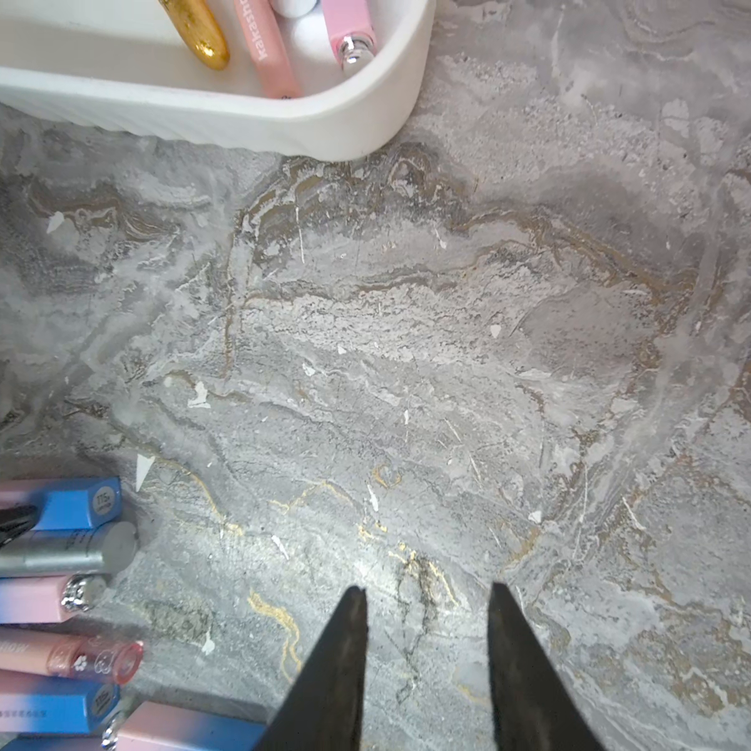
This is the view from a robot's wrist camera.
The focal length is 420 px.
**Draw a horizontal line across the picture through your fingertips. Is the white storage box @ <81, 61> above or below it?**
above

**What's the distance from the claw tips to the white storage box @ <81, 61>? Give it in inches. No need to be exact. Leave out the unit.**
12

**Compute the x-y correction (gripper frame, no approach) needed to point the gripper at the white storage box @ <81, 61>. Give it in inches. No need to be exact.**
left by 7 / up by 5

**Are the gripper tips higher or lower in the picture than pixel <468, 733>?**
higher

